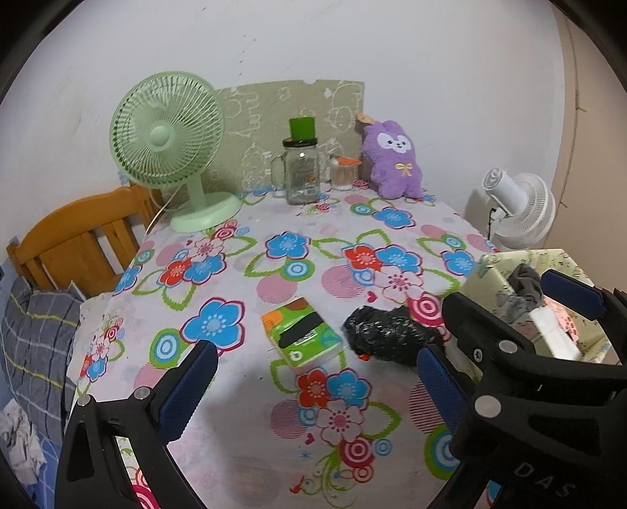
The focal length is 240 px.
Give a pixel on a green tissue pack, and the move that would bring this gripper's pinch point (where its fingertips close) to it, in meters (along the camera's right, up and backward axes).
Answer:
(302,333), offset (-0.013, -0.023, -0.098)

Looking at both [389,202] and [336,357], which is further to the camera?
[389,202]

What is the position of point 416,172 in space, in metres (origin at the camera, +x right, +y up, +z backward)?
(0.242, 0.244, -0.508)

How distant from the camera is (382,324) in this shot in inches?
8.66

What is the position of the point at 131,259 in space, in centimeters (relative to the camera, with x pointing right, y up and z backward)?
(-58.2, 4.4, -59.5)

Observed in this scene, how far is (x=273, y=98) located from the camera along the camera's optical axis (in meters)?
0.46

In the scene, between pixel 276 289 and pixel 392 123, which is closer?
pixel 276 289

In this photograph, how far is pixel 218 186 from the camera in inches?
22.44

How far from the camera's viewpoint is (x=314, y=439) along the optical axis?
16.8 centimetres

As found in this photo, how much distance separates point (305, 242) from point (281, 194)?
23.0cm

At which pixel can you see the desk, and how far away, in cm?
[274, 462], 15.1 cm

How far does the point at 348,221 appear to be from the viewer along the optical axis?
0.44 m

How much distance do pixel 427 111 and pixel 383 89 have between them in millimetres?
154

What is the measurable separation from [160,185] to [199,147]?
0.10 metres

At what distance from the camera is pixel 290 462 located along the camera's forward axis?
0.15 m

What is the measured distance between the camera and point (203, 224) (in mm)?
445

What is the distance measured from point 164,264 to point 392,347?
376 mm

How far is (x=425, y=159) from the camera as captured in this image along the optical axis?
0.62 meters

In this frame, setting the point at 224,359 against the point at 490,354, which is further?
the point at 224,359
